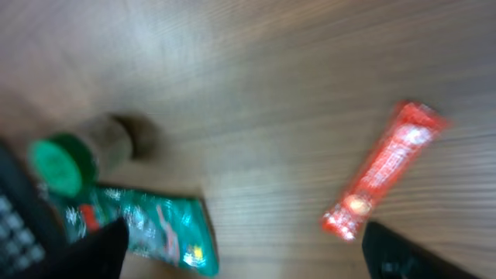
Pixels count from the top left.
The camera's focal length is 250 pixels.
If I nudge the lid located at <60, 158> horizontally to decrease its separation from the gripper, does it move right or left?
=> right
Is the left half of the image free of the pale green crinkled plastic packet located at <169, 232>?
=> no
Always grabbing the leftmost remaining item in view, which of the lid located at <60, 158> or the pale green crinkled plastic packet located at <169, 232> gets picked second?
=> the pale green crinkled plastic packet
